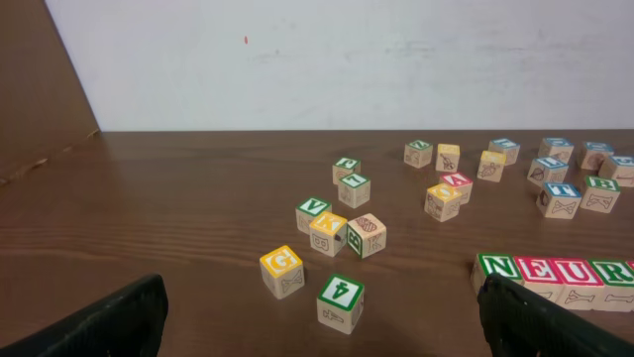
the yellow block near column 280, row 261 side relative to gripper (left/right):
Left.
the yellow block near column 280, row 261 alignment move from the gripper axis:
3 centimetres to the left, 12 centimetres down.
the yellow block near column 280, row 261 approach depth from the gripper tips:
16 centimetres.
